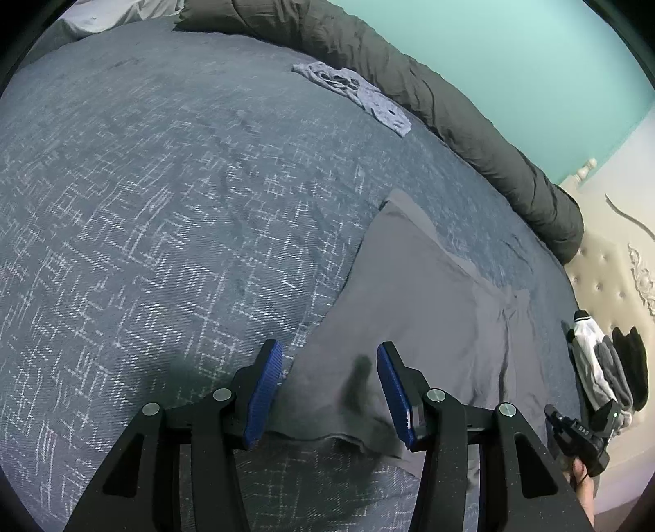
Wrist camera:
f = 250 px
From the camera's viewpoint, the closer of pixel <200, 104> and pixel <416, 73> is pixel <200, 104>.
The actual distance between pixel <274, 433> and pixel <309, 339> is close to 2 in.
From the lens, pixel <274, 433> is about 4 in away.
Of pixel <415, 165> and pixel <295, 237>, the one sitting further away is pixel <415, 165>.
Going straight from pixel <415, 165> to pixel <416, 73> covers 20 in.
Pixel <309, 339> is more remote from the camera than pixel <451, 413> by 3 in.
